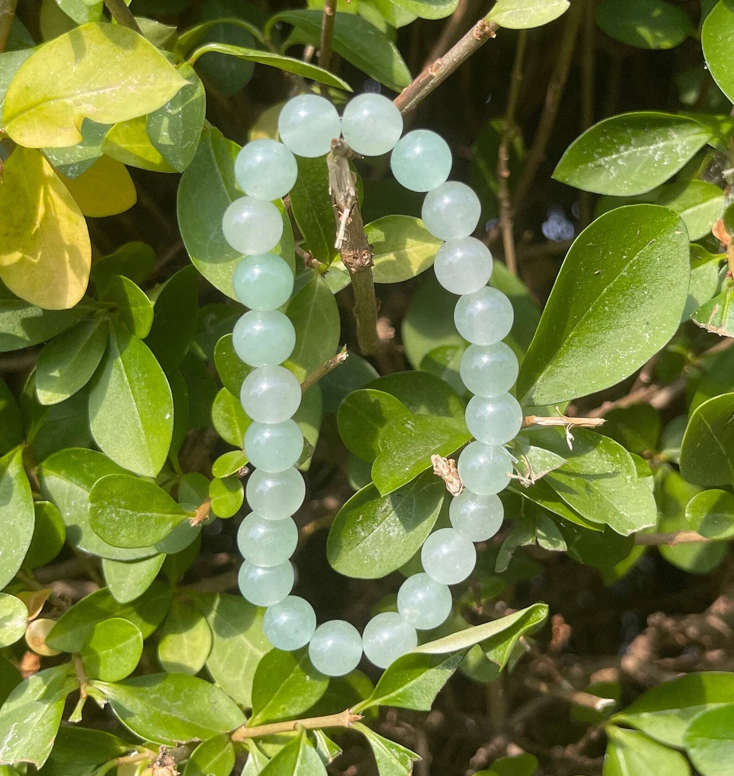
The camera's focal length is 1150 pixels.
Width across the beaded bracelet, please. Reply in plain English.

About 3.7 centimetres, judging by the image.

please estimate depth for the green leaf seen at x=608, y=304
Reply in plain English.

Looks like 16.2 centimetres.

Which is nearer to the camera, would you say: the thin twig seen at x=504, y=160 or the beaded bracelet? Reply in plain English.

The beaded bracelet is in front.

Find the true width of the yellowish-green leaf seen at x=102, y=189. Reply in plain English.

Best guess: 1.0 centimetres.

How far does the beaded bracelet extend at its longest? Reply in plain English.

Around 7.8 centimetres, longest side.

